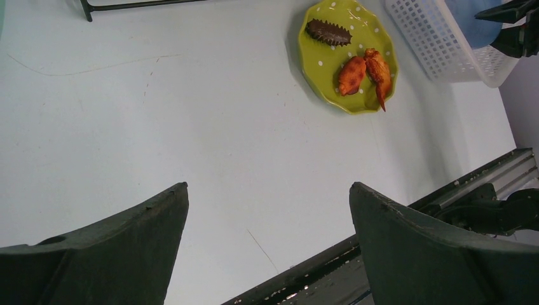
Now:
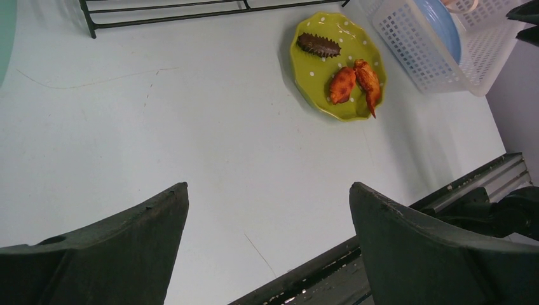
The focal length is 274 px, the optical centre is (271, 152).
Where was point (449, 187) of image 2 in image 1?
[456, 182]
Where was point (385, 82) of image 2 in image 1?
[396, 74]
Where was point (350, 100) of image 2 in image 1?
[359, 91]
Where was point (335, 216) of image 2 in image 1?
[339, 212]
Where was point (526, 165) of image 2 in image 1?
[536, 161]
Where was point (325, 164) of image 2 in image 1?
[331, 158]
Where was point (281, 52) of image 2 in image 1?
[288, 39]
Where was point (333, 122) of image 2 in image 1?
[341, 115]
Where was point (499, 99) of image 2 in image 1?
[512, 92]
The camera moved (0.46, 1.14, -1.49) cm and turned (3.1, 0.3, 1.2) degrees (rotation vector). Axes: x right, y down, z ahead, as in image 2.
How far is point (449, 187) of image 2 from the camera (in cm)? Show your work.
Match in image 1: (456, 182)
Lens distortion: small
Corrected for the turn = (456, 182) rotated by (-3.1, -0.3, -1.2) degrees = (456, 193)
Disparity in x = 456 − 449 = 7 px, too small to triangulate
Estimated depth ≈ 55.4 cm
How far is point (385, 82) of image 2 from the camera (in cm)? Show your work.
Match in image 1: (396, 74)
Lens distortion: small
Corrected for the turn = (396, 74) rotated by (-3.1, -0.3, -1.2) degrees = (391, 87)
Disparity in x = 391 − 385 = 6 px, too small to triangulate
Estimated depth ≈ 49.1 cm
